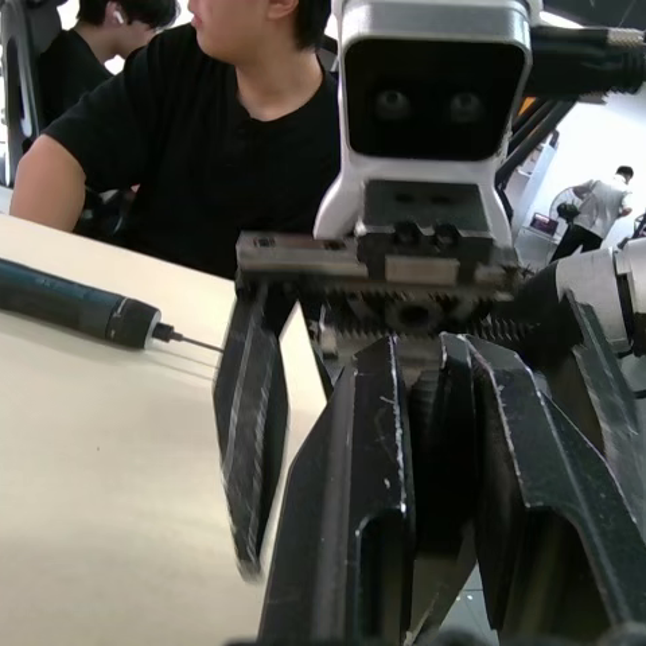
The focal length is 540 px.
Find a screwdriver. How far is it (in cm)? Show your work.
Position in the image: (47, 298)
Opposite edges: (77, 331), (90, 286)
Apparent size = √((90 - 77)² + (331 - 286)²) = 47 px
Actual size ≈ 3.8 cm
Distance = focal length · actual size / apparent size = 540 · 3.8 / 47 = 43.7 cm
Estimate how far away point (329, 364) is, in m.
0.146
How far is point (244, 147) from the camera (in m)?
0.838
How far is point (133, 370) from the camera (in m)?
0.419
